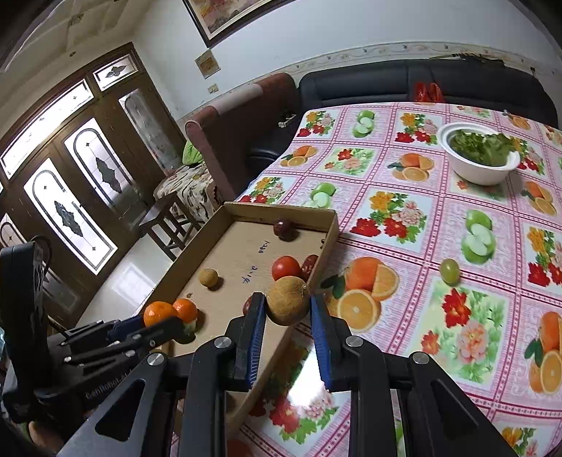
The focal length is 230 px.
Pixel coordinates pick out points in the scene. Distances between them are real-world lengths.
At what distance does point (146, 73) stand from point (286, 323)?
3.650 m

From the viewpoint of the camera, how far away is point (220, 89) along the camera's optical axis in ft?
6.925

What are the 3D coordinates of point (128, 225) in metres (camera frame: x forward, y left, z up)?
(2.558, 2.080, 0.071)

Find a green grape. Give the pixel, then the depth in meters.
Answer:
(448, 270), 0.175 meters

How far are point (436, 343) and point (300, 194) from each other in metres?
0.307

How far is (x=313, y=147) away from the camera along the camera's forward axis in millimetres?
486

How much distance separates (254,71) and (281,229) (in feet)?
6.848

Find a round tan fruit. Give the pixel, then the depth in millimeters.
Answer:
(287, 300), 111 millimeters

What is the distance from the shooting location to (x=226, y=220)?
38.2 centimetres

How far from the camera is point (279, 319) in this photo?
112 mm

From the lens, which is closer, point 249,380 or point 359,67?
point 249,380

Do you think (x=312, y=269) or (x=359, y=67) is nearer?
(x=312, y=269)

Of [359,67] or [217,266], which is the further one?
[359,67]

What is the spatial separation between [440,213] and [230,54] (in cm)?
233.4

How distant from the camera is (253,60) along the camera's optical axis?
1644 mm

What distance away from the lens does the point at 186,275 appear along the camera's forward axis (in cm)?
32.1

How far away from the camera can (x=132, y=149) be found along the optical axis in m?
2.399

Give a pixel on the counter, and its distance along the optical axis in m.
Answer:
[407, 224], 0.253 m

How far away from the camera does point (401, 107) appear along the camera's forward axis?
0.395m

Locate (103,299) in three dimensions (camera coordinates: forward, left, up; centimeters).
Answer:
(201.3, 218.9, -81.7)
